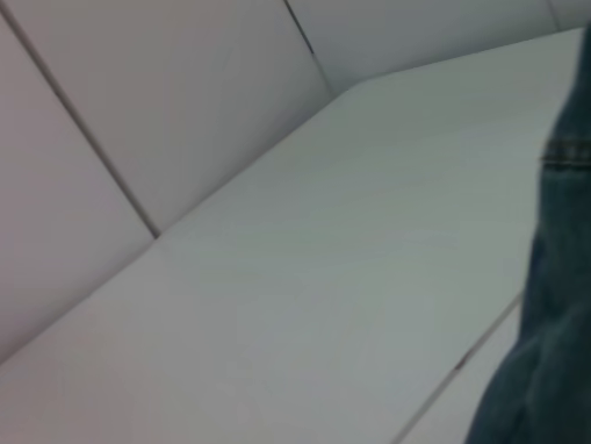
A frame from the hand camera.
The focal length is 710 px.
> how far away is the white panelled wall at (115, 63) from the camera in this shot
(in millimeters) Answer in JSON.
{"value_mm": 849}
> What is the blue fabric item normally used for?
wearing as clothing
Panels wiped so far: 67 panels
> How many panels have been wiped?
67 panels
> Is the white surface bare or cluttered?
bare
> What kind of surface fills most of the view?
a plain white flat surface
